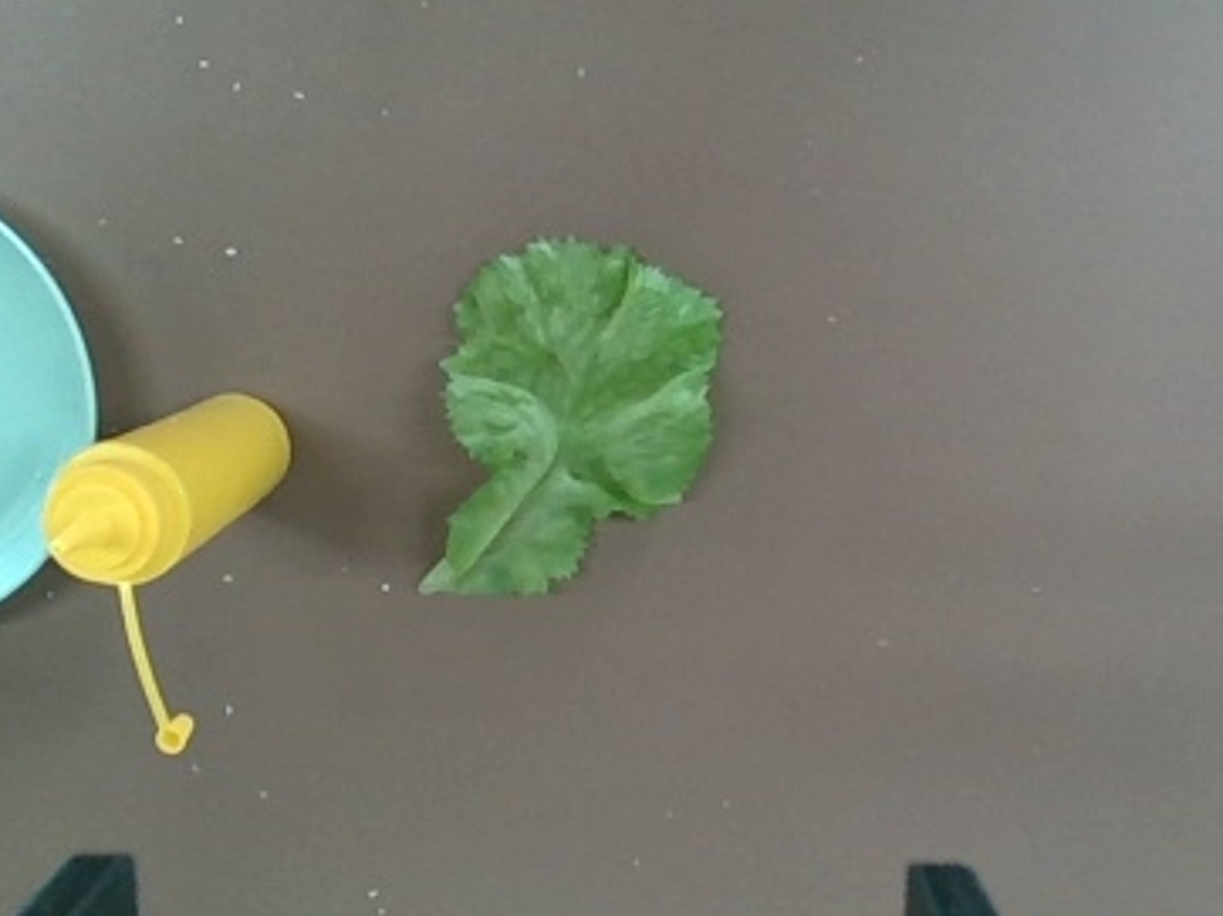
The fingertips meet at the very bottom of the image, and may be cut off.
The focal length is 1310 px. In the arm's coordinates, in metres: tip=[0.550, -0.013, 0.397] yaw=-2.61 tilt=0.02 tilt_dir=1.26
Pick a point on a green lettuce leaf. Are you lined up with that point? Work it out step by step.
Green lettuce leaf: pixel (579, 414)
Spot straight below the gripper: (602, 439)
Offset right in the image ≈ -0.010 m
Offset up in the image ≈ 0.011 m
Image right, in the arm's axes = (cos(yaw), sin(yaw)) = (cos(-2.61), sin(-2.61)) = (-0.862, -0.507)
Image up, in the arm's axes = (-sin(yaw), cos(yaw)) = (0.507, -0.862)
Move = offset right · image right + offset up · image up = -0.010 · (-0.862, -0.507) + 0.011 · (0.507, -0.862) = (0.014, -0.004) m
Target = tip + move = (0.550, -0.013) + (0.014, -0.004) = (0.564, -0.017) m
Length of the move = √(0.014² + (-0.004)²) = 0.015 m
Lined up (within 0.02 m)? 0.015 < 0.02, so yes
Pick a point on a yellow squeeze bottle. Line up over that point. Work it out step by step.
Yellow squeeze bottle: pixel (163, 488)
Spot straight below the gripper: (602, 439)
Offset right in the image ≈ -0.139 m
Offset up in the image ≈ 0.005 m, after correcting for the viewing angle (in raw pixels, the point is below the landing spot)
Image right, in the arm's axes = (cos(yaw), sin(yaw)) = (cos(-2.61), sin(-2.61)) = (-0.862, -0.507)
Image up, in the arm's axes = (-sin(yaw), cos(yaw)) = (0.507, -0.862)
Move = offset right · image right + offset up · image up = -0.139 · (-0.862, -0.507) + 0.005 · (0.507, -0.862) = (0.122, 0.066) m
Target = tip + move = (0.550, -0.013) + (0.122, 0.066) = (0.672, 0.053) m
Length of the move = √(0.122² + 0.066²) = 0.139 m
Lined up already (within 0.02 m)? 0.139 ≥ 0.02, so no
